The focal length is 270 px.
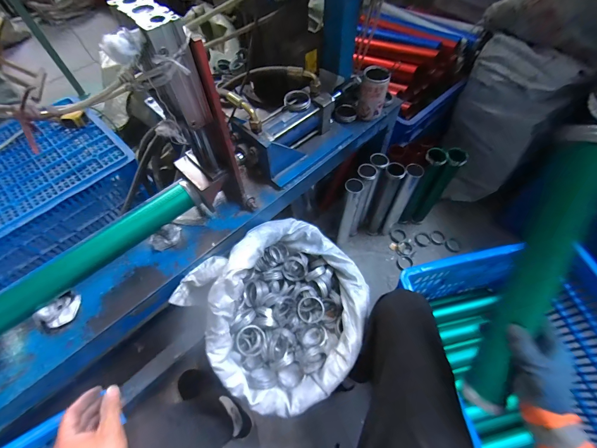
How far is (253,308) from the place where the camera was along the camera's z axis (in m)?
0.604

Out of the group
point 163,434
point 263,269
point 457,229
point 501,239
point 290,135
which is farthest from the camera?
point 457,229

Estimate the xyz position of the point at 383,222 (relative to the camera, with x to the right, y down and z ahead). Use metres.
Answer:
(0.325, -0.006, 1.042)

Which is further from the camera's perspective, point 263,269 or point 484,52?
point 484,52

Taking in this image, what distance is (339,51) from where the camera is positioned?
2.183ft

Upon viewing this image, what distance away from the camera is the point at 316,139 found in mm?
675

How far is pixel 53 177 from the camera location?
775 mm

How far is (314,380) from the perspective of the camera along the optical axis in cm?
53.0

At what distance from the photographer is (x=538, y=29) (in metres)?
0.749

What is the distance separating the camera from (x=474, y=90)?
2.946 ft

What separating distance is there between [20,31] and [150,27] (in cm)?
246.4

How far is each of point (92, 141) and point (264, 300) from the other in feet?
2.422

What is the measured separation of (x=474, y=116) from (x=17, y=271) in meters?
1.474

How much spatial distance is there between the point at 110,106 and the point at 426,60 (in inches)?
50.05

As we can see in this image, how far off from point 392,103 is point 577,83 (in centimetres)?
45.4

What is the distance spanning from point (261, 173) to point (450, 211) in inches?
36.64

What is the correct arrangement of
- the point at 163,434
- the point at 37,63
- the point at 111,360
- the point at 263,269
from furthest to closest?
the point at 37,63
the point at 111,360
the point at 263,269
the point at 163,434

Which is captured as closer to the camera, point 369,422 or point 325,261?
point 369,422

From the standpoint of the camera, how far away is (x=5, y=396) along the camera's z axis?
398 millimetres

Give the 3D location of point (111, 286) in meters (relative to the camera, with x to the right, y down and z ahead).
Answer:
(-0.335, 0.112, 0.490)

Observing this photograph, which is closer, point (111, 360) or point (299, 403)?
point (299, 403)

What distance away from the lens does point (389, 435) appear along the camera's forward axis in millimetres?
428

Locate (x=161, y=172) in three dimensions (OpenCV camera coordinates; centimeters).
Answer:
(-36.4, -13.7, 73.1)
